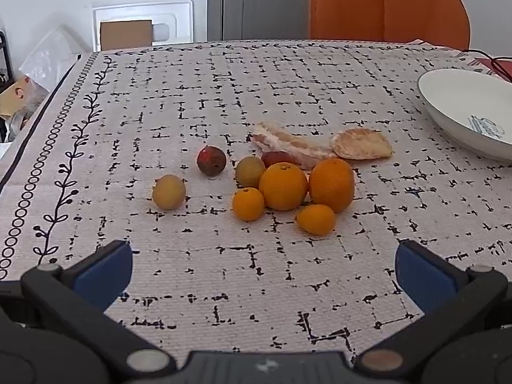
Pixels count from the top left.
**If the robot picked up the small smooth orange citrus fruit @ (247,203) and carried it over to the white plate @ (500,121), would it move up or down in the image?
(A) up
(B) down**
(A)

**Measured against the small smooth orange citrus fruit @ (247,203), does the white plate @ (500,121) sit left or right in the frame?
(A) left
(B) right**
(B)

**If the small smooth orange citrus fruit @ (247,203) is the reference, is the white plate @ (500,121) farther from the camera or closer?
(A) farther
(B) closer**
(A)

